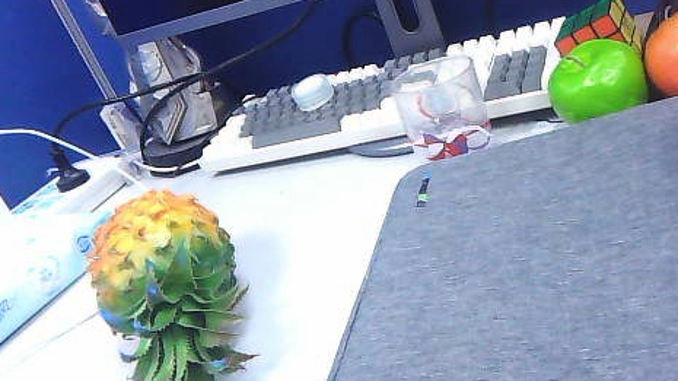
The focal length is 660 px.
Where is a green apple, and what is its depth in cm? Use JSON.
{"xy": [598, 79], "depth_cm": 53.5}
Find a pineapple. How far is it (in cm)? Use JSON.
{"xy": [164, 279], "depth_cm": 43.7}
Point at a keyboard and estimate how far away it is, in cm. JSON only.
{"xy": [267, 130], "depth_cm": 76.8}
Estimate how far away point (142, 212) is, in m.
0.498
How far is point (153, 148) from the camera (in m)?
0.870
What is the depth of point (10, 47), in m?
0.896
